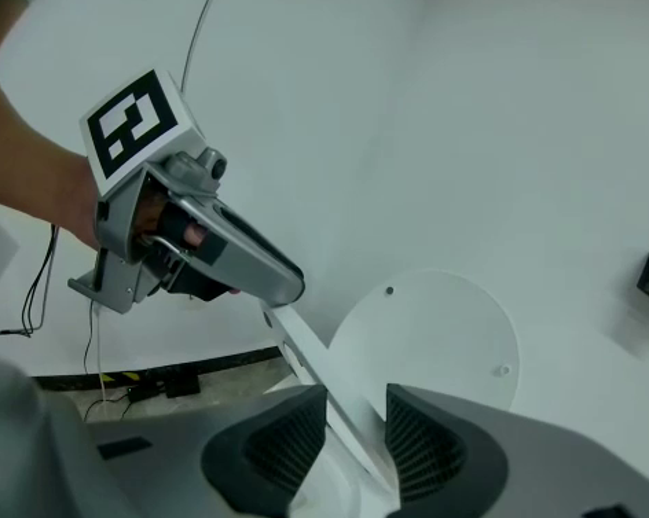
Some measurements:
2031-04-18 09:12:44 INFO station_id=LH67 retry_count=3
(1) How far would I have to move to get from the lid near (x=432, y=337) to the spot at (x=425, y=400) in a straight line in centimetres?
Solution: 30.2 centimeters
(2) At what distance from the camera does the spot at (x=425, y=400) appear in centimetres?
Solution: 7.3 centimeters
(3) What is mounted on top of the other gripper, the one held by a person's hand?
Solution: A cube with a black-and-white marker
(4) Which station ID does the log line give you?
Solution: The station ID is LH67.
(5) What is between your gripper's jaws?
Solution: A flat white piece, like a toilet seat
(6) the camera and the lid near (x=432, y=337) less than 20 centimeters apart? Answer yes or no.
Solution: no
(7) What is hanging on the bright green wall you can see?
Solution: The wall isn't green; it is white, with a thin cable running down it.
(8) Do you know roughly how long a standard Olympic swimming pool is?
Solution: 50 metres
